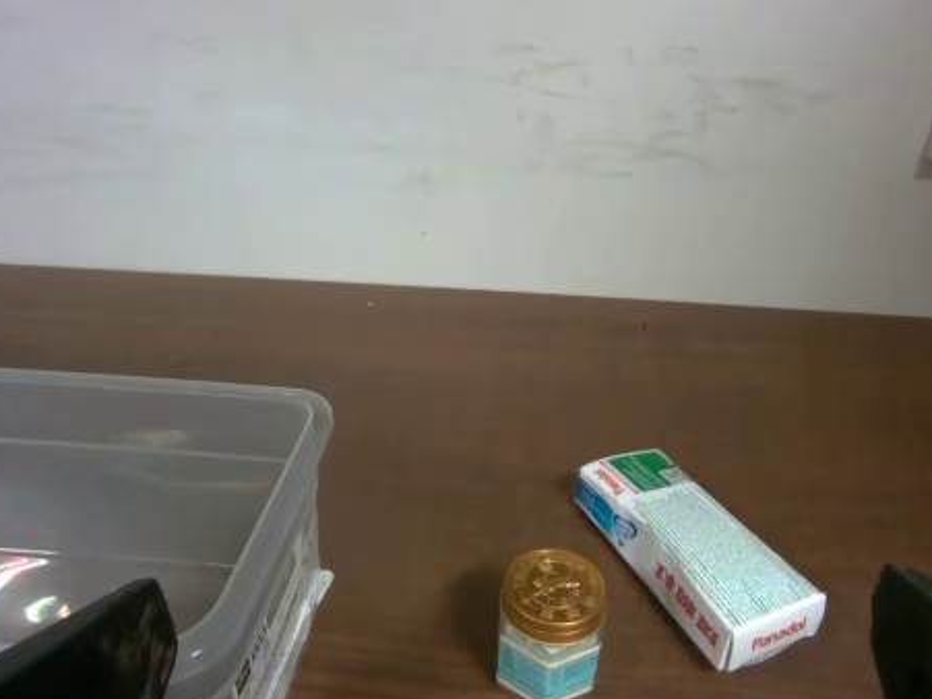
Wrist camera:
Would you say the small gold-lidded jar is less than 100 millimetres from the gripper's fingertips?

no

